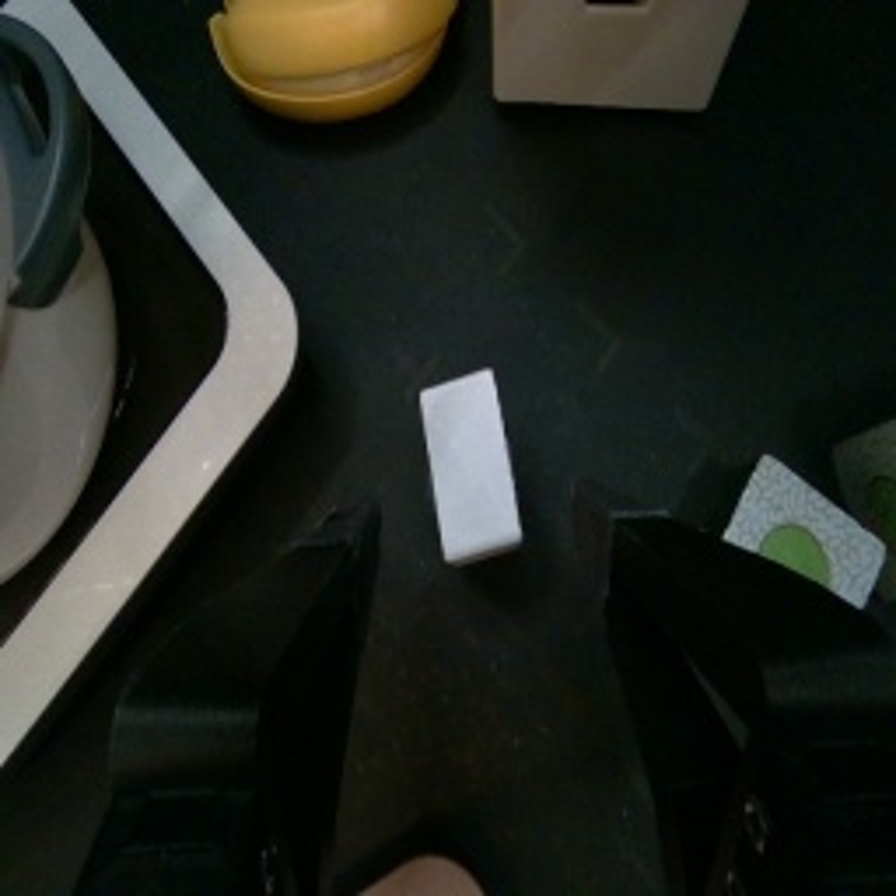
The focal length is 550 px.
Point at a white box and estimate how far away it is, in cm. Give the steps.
Pixel: (614, 36)
Opposite edges: (495, 56), (726, 56)
Span in the image = 726 - 495 = 231 px
Real span ≈ 7.5 cm
Depth = focal length * real span / span in the image = 550 * 7.5 / 231 = 17.9 cm
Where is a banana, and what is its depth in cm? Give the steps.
Pixel: (334, 43)
Opposite edges: (222, 61), (432, 61)
Span in the image = 432 - 222 = 210 px
Real span ≈ 7.6 cm
Depth = focal length * real span / span in the image = 550 * 7.6 / 210 = 19.9 cm
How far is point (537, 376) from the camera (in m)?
0.19
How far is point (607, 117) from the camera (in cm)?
20.5
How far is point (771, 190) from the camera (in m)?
0.19
